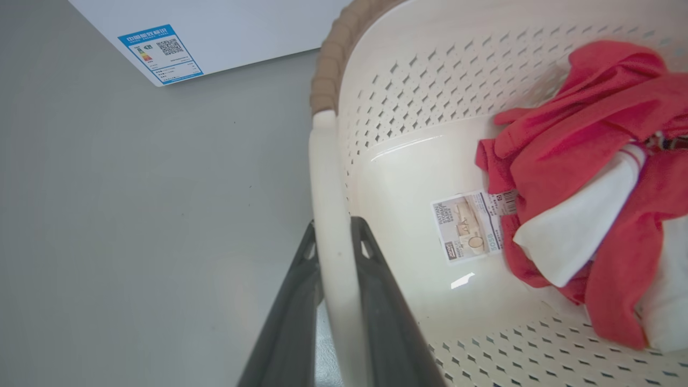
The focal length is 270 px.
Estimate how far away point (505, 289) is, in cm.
22.0
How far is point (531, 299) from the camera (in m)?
0.215
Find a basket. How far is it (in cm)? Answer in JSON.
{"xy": [431, 63], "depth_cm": 16.8}
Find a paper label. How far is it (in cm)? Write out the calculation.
Pixel: (469, 213)
Endpoints: (472, 192), (486, 255)
Size in the image = sqrt((486 - 472)^2 + (255 - 192)^2) = 65 px
Actual size: about 5.6 cm
Depth = focal length * actual size / size in the image = 270 * 5.6 / 65 = 23.3 cm
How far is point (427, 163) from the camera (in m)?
0.237
